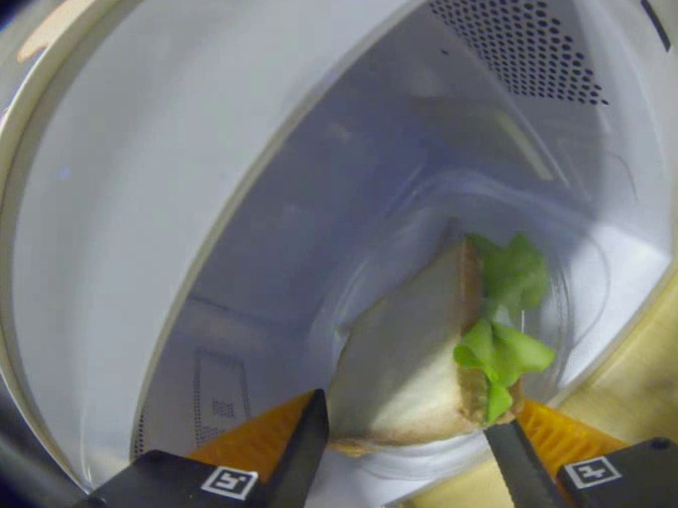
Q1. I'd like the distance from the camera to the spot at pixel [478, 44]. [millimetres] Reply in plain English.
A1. It's 88 mm away.

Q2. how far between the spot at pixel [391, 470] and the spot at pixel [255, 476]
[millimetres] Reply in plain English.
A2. Around 151 mm.

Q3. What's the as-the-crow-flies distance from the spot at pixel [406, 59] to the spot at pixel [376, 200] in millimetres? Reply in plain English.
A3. The distance is about 173 mm.

